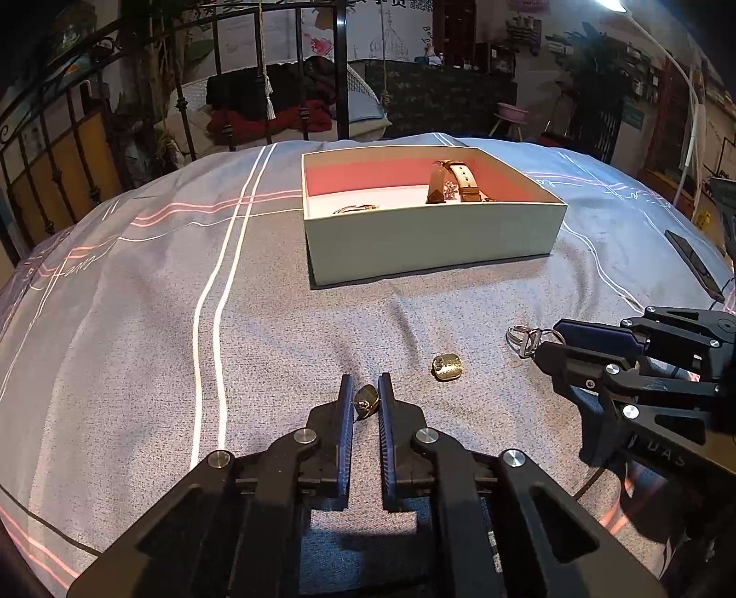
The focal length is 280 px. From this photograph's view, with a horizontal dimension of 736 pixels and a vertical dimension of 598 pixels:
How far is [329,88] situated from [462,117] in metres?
1.671

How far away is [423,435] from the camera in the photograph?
0.078 m

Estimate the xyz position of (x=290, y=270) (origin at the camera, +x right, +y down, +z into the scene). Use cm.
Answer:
(-5.3, -2.7, 18.8)

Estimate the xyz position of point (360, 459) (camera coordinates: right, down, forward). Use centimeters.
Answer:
(-0.3, 5.8, 9.9)

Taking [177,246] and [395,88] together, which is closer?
[177,246]

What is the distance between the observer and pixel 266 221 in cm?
23.7

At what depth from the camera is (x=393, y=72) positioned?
1690mm

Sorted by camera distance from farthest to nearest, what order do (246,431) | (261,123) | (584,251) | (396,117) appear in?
(396,117)
(261,123)
(584,251)
(246,431)

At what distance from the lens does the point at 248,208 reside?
25.5 cm

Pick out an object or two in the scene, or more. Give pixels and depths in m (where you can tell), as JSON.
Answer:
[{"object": "pale green box", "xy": [433, 239], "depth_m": 0.169}, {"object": "tan watch", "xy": [453, 182]}, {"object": "dark phone-like slab", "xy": [695, 265]}, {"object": "gold earring", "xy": [367, 401], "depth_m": 0.116}, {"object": "grey striped bedspread", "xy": [161, 322], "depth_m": 0.144}]

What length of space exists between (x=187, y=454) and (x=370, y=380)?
92 millimetres

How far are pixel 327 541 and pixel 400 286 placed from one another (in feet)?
0.468

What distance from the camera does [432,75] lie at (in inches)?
70.74

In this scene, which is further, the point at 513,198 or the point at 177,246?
the point at 513,198

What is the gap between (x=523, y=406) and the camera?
112 mm

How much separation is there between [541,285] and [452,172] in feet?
0.351

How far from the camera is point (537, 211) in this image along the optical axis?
0.168m

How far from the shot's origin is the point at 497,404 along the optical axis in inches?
4.50
